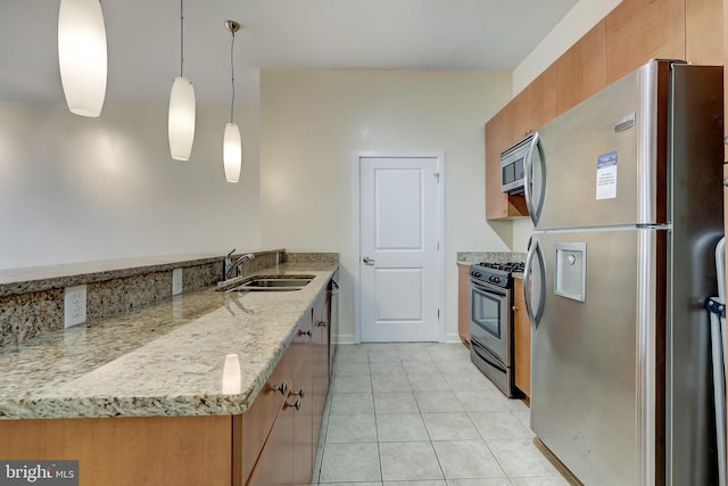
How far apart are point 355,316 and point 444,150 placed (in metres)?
2.08

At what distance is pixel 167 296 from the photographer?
5.32ft

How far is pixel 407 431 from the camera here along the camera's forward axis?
213 cm

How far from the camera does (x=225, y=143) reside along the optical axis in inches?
107

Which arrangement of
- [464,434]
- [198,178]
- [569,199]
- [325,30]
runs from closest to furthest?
[569,199] → [464,434] → [325,30] → [198,178]

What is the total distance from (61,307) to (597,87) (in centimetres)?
263

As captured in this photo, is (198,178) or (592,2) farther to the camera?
(198,178)

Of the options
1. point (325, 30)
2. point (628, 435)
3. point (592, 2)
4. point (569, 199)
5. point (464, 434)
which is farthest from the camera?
point (325, 30)

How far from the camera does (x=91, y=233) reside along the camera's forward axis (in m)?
4.77

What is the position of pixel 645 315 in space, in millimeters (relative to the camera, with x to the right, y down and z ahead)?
(1011, 261, 1260)

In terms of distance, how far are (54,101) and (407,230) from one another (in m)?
5.10

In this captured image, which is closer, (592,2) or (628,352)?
(628,352)

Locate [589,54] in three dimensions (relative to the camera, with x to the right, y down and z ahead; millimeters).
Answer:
(1313, -1098, 2039)

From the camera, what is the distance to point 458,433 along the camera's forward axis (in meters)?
2.12

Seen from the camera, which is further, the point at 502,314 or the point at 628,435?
the point at 502,314

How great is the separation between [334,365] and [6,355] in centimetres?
261

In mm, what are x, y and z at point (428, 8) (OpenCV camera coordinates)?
(514, -1875, 2807)

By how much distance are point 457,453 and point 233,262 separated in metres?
1.75

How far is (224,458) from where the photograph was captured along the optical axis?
617mm

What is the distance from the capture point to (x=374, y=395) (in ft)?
8.57

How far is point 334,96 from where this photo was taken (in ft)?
12.7

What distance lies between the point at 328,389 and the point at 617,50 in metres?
2.72

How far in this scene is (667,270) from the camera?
4.06 feet
